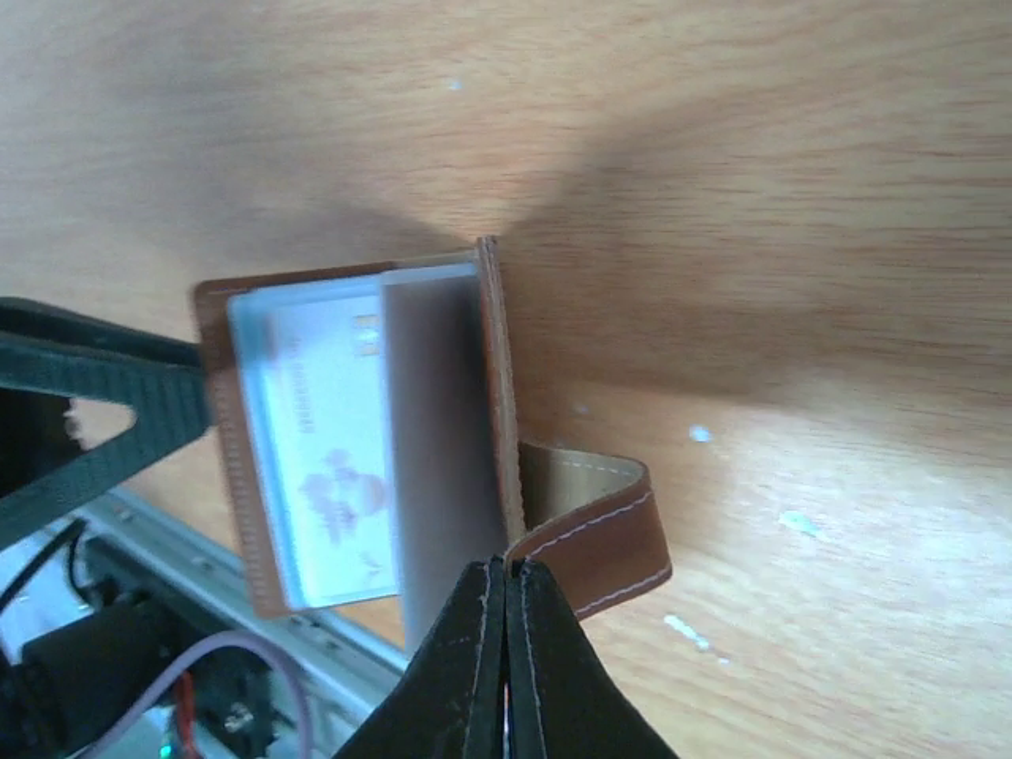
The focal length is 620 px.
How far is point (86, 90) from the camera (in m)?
0.313
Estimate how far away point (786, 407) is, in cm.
13.9
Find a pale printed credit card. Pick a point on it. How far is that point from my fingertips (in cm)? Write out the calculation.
Where the fingertips would meet: pixel (505, 595), depth ≈ 9.5 cm
Pale printed credit card: pixel (313, 372), depth ≈ 15.9 cm
Forward = object depth - fingertip depth = 15.9 - 9.5 = 6.4 cm
Right of the fingertips ≈ -4.8 cm
Down from the fingertips ≈ -3.4 cm
Total distance = √(forward² + right² + down²) = √(6.4² + (-4.8)² + (-3.4)²) = 8.7 cm
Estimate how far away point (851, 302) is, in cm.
12.8
